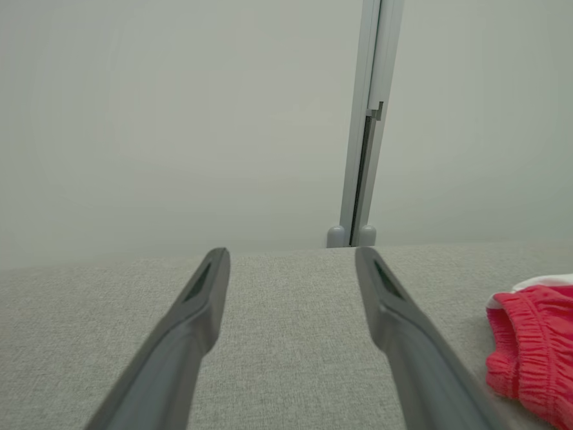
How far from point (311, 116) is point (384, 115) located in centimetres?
14.8

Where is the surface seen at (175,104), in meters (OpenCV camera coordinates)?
(-0.198, -0.197, 0.584)

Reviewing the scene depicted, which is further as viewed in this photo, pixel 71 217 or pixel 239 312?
pixel 71 217

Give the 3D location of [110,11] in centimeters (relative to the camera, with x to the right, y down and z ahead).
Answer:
(-28.0, -32.3, 51.9)

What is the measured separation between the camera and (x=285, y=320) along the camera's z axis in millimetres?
259

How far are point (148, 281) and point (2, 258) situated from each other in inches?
22.68

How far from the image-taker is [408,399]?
0.064 metres

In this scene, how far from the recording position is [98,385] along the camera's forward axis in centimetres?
20.2

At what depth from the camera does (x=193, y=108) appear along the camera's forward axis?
23.23 inches

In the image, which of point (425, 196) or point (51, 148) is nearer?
point (51, 148)

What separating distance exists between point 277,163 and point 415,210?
33.9cm

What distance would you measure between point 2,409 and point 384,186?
66.7cm

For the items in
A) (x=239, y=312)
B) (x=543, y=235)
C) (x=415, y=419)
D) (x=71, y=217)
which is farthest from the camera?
(x=543, y=235)

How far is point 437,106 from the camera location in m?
0.630

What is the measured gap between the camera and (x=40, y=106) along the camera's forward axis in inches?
22.08

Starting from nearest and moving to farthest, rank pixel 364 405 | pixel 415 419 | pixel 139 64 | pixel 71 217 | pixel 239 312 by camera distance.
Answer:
pixel 415 419 → pixel 364 405 → pixel 239 312 → pixel 139 64 → pixel 71 217

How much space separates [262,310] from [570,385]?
21.0 cm

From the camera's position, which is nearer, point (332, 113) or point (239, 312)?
point (239, 312)

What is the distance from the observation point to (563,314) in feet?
0.622

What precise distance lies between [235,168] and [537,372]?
0.568 meters

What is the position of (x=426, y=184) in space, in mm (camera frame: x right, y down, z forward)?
(312, -68, 698)

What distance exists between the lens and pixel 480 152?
67.8 cm

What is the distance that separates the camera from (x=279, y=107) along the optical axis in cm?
60.6
